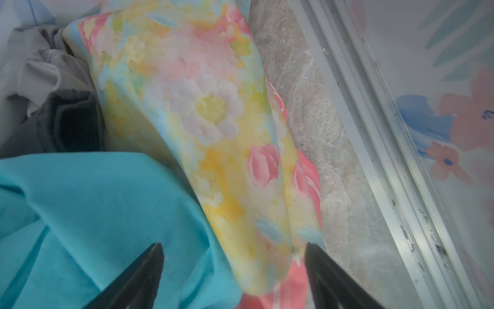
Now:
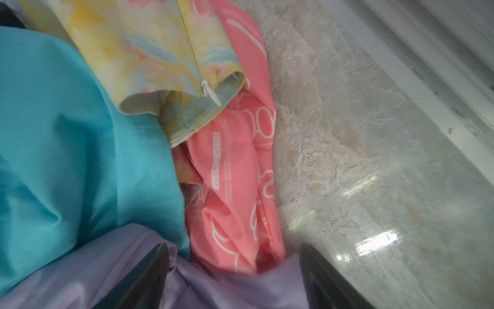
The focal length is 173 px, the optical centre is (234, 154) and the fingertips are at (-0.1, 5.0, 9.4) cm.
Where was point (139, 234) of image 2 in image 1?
out of view
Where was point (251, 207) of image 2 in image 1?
out of view
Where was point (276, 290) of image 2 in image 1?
out of view
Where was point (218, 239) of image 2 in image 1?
out of view
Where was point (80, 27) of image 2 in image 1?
[227, 219]
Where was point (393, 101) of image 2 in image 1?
[393, 260]
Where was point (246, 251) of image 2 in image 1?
out of view
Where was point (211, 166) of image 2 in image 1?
[273, 302]
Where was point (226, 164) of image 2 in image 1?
[286, 300]
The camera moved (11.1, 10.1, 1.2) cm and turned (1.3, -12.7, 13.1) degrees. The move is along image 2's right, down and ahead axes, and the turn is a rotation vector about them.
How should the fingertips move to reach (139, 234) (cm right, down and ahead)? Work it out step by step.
Same point in image 1: out of view, so can't triangulate
Depth by eye ≈ 13.4 cm
Right of the camera ≈ -7.3 cm
Down from the camera ≈ 5.8 cm
Offset = (right, down, depth) - fingertips = (-7.3, 5.8, 13.4) - (-0.1, 5.0, 9.4) = (-7.2, 0.8, 4.0) cm
Would closing now pinch that exact spot? no
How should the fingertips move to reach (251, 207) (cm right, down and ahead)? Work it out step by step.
Same point in image 1: out of view, so can't triangulate
Depth by eye ≈ 12.2 cm
Right of the camera ≈ 1.2 cm
Down from the camera ≈ 3.5 cm
Offset = (right, down, depth) - fingertips = (1.2, 3.5, 12.2) - (-0.1, 5.0, 9.4) = (1.3, -1.5, 2.8) cm
Would closing now pinch that exact spot? no
